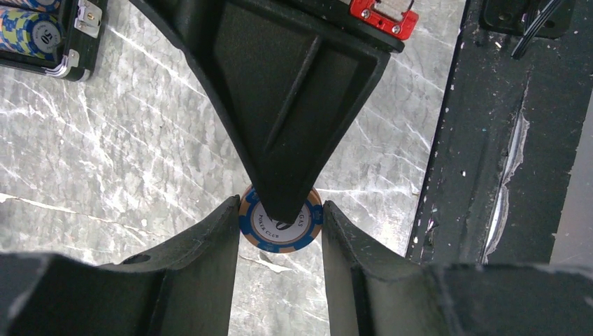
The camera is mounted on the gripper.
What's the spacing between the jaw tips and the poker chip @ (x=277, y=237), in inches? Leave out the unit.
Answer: 0.6
